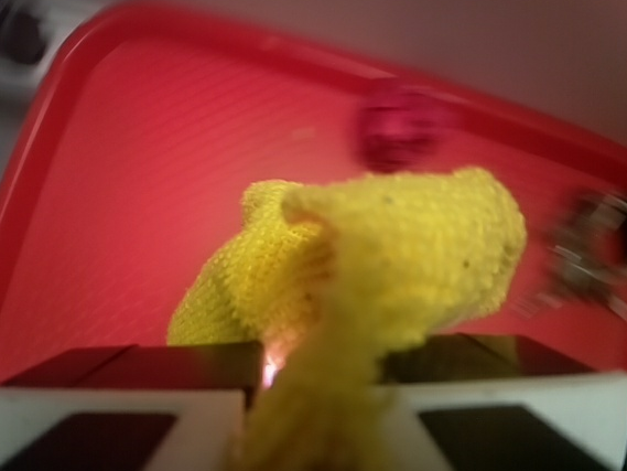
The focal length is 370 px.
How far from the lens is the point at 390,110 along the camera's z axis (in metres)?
0.223

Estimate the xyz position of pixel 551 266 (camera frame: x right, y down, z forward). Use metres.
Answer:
(0.150, 0.019, 0.232)

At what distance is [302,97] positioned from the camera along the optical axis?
0.227 metres

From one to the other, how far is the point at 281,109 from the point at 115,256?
13.5 cm

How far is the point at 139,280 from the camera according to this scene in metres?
0.206

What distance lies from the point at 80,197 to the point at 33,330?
3.29 inches

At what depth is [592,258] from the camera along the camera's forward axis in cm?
23.4

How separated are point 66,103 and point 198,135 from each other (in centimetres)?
8.5

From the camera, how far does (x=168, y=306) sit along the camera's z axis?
206 mm

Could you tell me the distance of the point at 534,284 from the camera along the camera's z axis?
230 millimetres

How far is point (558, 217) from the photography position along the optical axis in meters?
0.236

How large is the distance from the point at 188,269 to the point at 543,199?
0.226 meters

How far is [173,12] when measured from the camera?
8.34 inches

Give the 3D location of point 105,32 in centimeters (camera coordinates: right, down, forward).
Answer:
(-12.9, -12.7, 20.9)

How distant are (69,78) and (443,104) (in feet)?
0.755

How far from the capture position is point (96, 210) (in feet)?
0.677

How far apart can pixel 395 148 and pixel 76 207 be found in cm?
19.7

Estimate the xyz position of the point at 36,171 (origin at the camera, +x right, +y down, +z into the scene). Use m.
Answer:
(-0.165, -0.038, 0.197)
